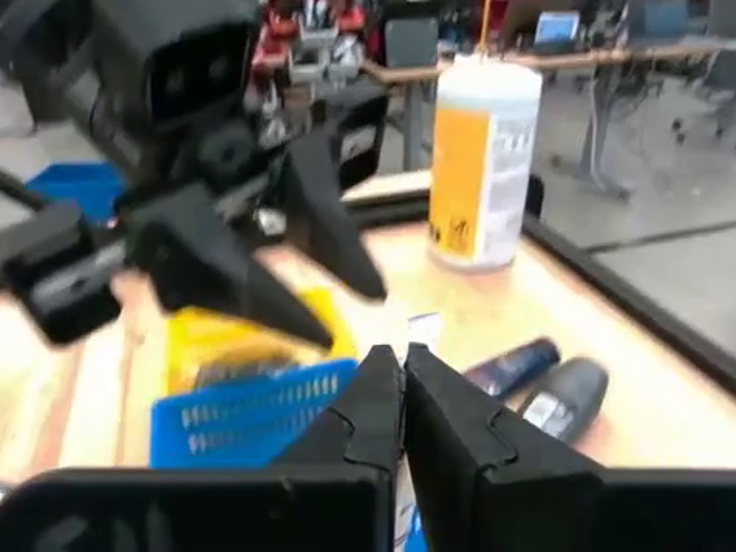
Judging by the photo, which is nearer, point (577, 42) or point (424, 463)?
point (424, 463)

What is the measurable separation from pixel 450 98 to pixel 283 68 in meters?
1.713

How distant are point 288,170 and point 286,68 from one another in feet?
6.622

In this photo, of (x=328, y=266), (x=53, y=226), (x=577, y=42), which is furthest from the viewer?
(x=577, y=42)

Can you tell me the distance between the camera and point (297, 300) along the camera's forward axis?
0.179 m

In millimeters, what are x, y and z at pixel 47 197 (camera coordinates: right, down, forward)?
(-364, -89, 547)

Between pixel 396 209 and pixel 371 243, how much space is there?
7.8 centimetres

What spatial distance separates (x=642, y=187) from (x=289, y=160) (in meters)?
3.218

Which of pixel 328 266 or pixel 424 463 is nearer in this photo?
pixel 424 463

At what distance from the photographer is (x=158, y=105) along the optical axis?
179 millimetres

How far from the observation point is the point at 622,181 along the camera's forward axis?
3040mm

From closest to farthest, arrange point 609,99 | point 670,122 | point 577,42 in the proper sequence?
point 577,42
point 609,99
point 670,122

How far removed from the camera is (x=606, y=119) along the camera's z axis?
2.893 meters

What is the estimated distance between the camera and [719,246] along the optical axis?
2.349 meters

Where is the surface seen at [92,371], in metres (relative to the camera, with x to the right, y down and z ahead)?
(-0.259, 0.090, 0.454)

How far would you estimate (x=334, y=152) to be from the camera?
8.52 inches

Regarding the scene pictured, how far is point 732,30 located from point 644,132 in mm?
773

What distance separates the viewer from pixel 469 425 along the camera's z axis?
0.069 m

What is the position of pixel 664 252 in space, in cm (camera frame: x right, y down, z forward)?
(134.2, -10.5, 231.7)

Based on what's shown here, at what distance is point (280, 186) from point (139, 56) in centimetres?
7.6

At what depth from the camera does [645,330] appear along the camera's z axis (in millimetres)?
500

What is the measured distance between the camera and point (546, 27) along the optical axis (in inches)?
98.70

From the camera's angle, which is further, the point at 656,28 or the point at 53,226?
the point at 656,28
